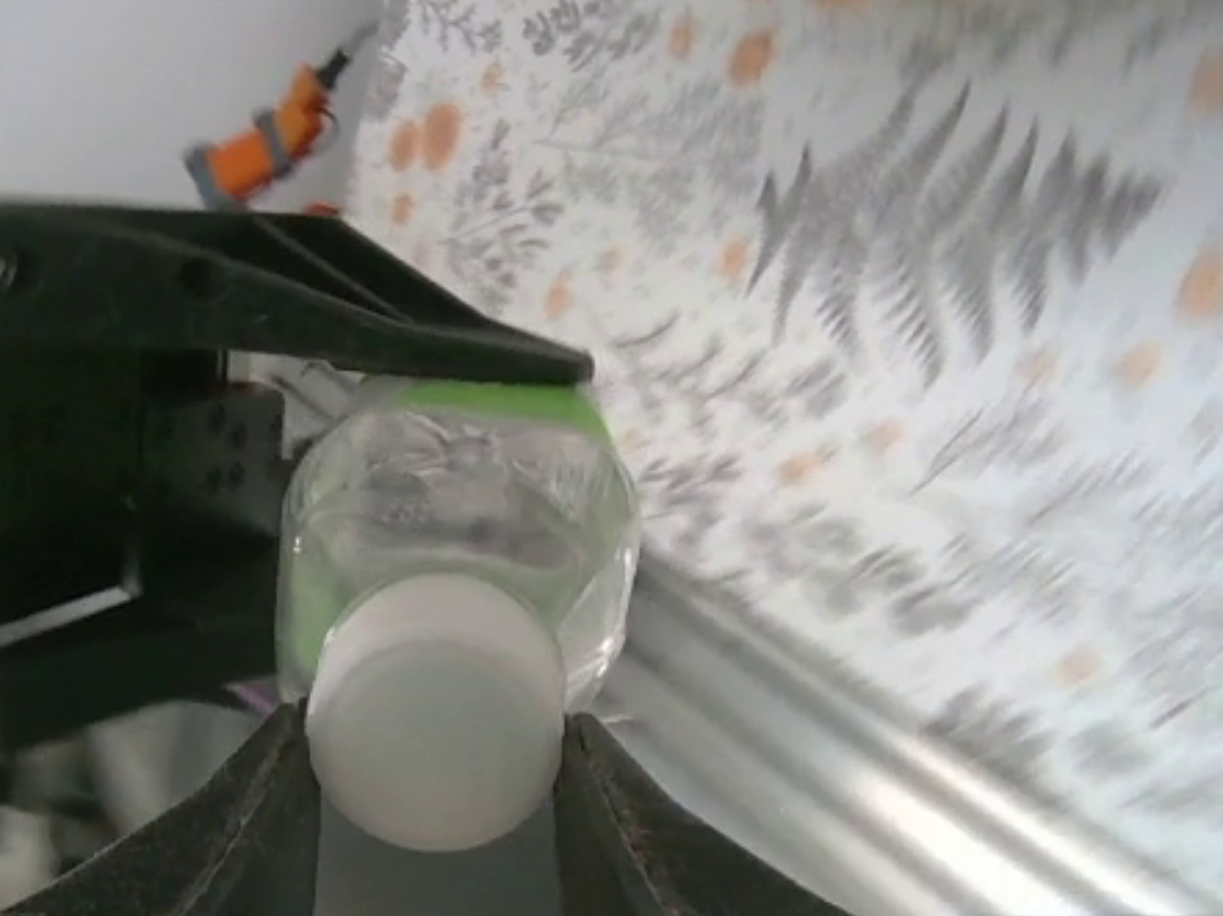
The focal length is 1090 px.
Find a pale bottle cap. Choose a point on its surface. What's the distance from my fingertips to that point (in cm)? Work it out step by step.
Where the fingertips would meet: at (440, 728), depth: about 14.9 cm
Pale bottle cap: at (430, 709), depth: about 12.9 cm
Forward = object depth - fingertip depth = 12.9 - 14.9 = -2.0 cm
Right of the fingertips: about -0.1 cm
Down from the fingertips: about -0.5 cm
Total distance = sqrt(forward^2 + right^2 + down^2) = sqrt((-2.0)^2 + (-0.1)^2 + (-0.5)^2) = 2.1 cm
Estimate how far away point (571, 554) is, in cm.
16.8
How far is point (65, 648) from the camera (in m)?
0.245
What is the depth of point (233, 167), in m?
0.755
